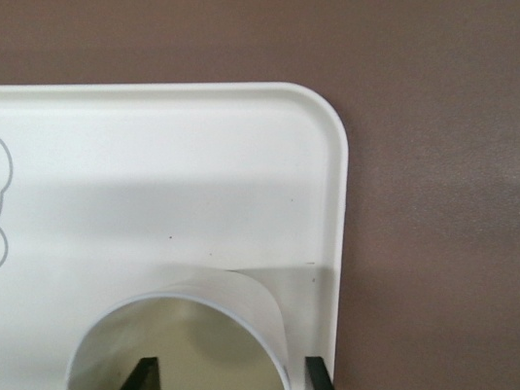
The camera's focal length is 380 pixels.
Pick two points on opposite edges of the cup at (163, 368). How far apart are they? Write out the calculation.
True size ≈ 7.6 cm
Edges: (68, 368), (285, 368)
Apparent size = 285 - 68 = 217 px
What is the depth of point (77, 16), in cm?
19.9
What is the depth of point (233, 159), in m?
0.191
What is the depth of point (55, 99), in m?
0.203
